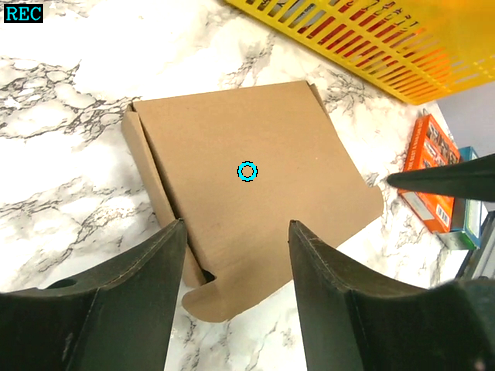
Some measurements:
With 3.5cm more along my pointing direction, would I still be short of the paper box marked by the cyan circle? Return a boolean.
True
